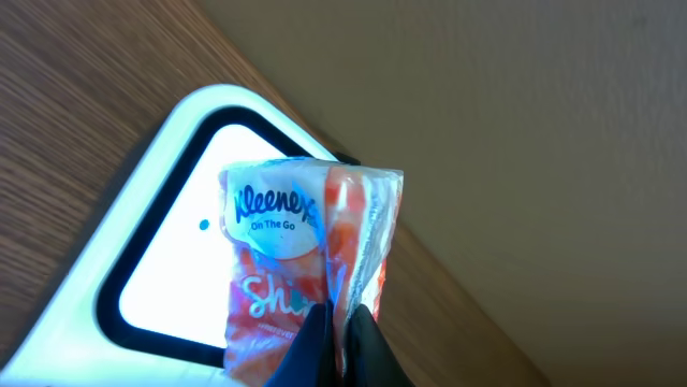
depth of the spot at pixel column 576, row 232 (inches) = 11.5
nearer of the spot at pixel column 162, row 139 and the spot at pixel column 573, row 301 = spot at pixel column 162, row 139
depth at the spot at pixel column 664, row 346 (inches) = 15.8
